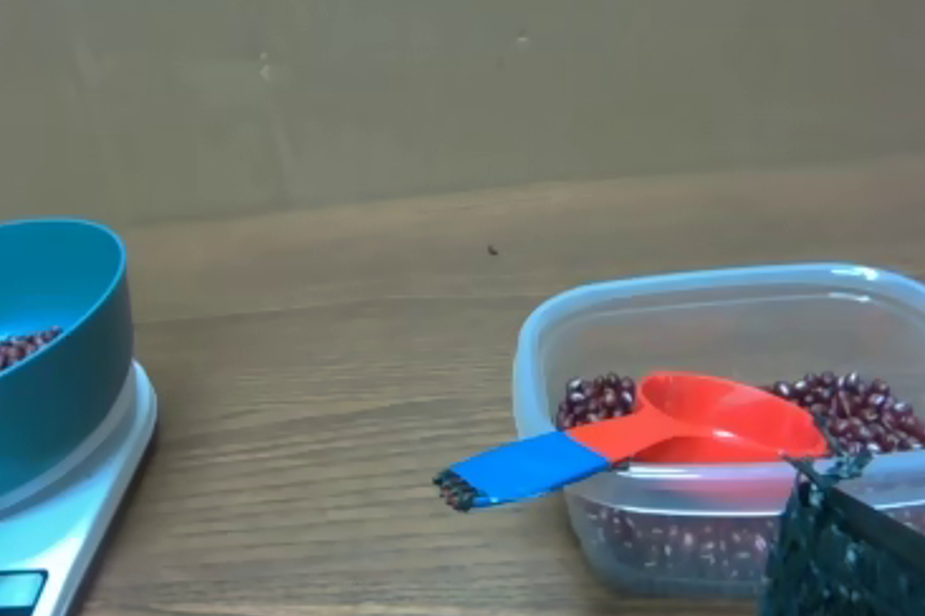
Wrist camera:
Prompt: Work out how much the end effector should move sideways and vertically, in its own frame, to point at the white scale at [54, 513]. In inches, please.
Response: left: 5.5 inches, down: 7.2 inches

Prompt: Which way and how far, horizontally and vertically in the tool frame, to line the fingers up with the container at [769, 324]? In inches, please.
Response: right: 6.2 inches, down: 4.2 inches

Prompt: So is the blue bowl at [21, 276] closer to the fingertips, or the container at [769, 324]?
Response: the container

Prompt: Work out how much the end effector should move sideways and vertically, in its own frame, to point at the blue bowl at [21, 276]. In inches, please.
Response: left: 7.5 inches, down: 5.2 inches

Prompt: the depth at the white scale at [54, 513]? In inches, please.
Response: approx. 13.5 inches

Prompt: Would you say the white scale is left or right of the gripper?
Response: left

